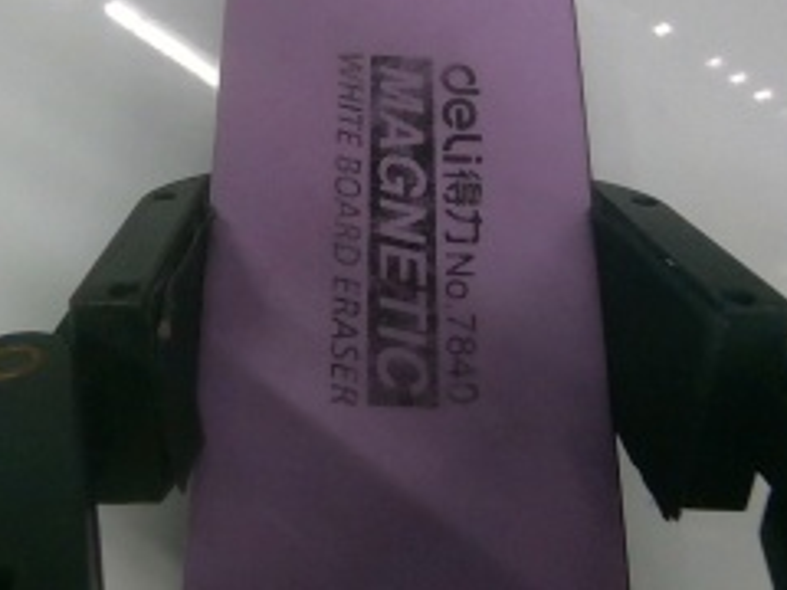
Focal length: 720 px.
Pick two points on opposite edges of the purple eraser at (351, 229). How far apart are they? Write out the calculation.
Actual size ≈ 4.3 cm
Edge pixels: (214, 229), (588, 229)
Size in the image = 588 - 214 = 374 px
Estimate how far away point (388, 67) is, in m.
0.086
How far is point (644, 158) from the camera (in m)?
0.135
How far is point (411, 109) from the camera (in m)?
0.085
